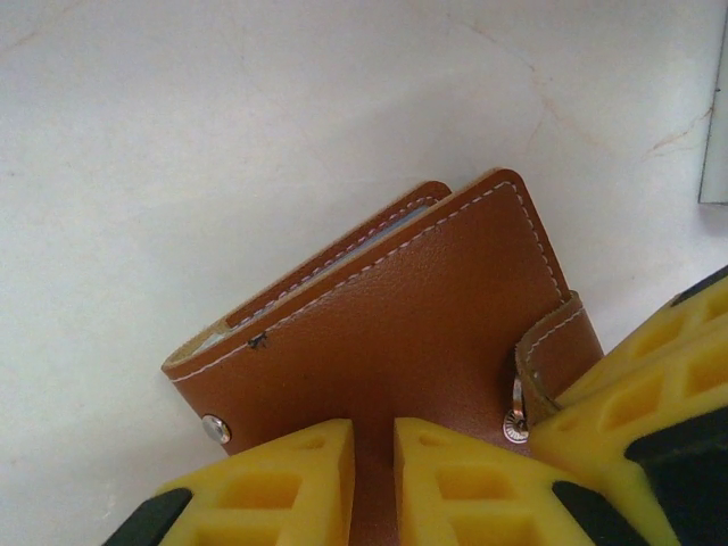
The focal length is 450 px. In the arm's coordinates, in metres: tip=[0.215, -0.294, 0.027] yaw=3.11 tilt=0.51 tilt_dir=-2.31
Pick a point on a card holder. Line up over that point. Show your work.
Card holder: pixel (405, 327)
Going straight down, the gripper lands at: (372, 438)
Error right in the picture ≈ 0.006 m
Error up in the picture ≈ 0.024 m
Picture right, in the arm's axes = (cos(yaw), sin(yaw)) = (cos(3.11), sin(3.11)) = (-1.000, 0.032)
Picture up, in the arm's axes = (-sin(yaw), cos(yaw)) = (-0.032, -1.000)
Move = error right * picture right + error up * picture up = 0.006 * (-1.000, 0.032) + 0.024 * (-0.032, -1.000) = (-0.007, -0.024) m
Target = tip + move = (0.215, -0.294) + (-0.007, -0.024) = (0.208, -0.318) m
Length of the move = sqrt((-0.007)^2 + (-0.024)^2) = 0.025 m
Lined up to begin with (within 0.02 m)? 0.025 >= 0.02, so no
